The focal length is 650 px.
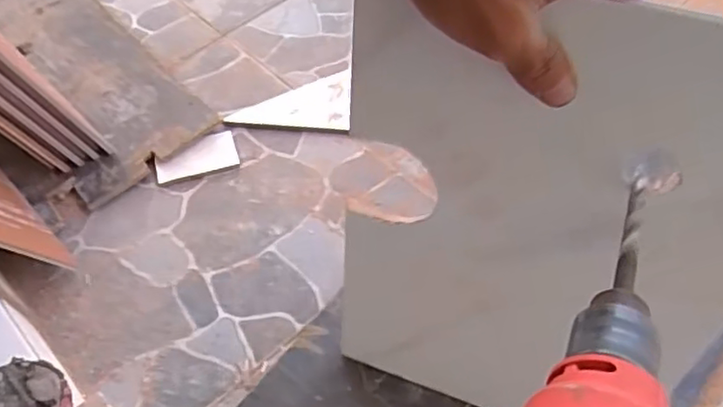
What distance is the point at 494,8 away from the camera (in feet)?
0.868

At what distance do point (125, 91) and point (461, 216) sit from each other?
551mm

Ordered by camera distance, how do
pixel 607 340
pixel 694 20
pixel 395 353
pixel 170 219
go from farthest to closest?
pixel 170 219, pixel 395 353, pixel 694 20, pixel 607 340

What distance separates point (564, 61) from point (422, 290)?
0.761 feet

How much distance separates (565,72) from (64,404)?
41.7 cm

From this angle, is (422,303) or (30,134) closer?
(422,303)

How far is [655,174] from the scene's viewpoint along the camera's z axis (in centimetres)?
34.3

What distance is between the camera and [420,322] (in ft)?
1.714

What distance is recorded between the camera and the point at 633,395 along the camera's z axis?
0.721 feet

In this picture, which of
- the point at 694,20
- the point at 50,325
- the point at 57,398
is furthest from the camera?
the point at 50,325

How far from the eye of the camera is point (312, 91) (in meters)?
0.793

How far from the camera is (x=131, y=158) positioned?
0.734 m

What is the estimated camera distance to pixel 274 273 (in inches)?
26.15

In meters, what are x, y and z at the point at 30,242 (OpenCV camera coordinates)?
(-0.318, 0.038, 0.612)

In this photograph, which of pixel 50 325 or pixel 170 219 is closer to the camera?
pixel 50 325

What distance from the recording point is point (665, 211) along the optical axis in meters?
0.353

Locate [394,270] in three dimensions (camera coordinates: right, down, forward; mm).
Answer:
(24, 49, 477)

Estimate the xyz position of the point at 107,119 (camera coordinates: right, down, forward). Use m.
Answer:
(-0.312, -0.102, 0.780)

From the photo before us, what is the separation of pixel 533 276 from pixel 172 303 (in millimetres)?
373

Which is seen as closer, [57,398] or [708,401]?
[57,398]

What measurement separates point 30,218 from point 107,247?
0.084 meters

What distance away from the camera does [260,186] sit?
73.4 cm

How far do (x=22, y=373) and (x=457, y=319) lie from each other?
0.332m
